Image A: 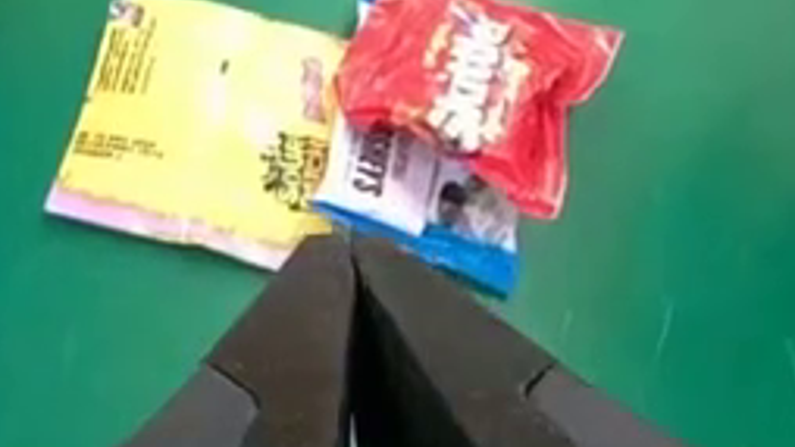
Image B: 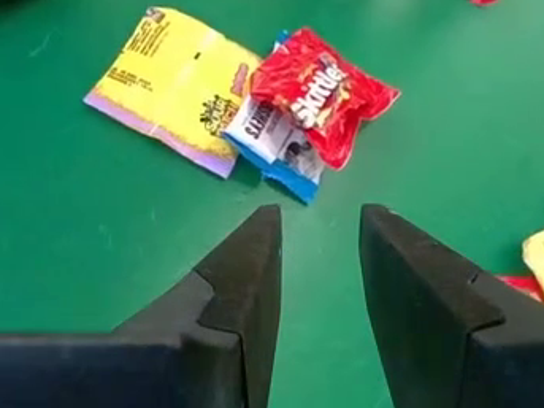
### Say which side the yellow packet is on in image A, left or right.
Left

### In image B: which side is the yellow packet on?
Left

